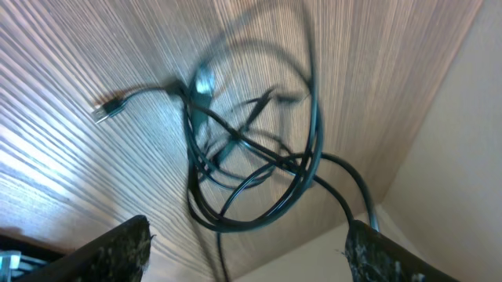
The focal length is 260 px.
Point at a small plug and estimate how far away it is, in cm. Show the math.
Pixel: (112, 106)
Edge pixels: (93, 118), (122, 102)
Apparent span = sqrt((122 - 93)**2 + (118 - 102)**2) = 33 px
True span ~ 3.4 cm
Depth = focal length * true span / apparent span = 260 * 3.4 / 33 = 26.8 cm
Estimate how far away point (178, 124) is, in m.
0.308
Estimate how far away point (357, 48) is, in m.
0.338
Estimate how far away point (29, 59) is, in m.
0.201
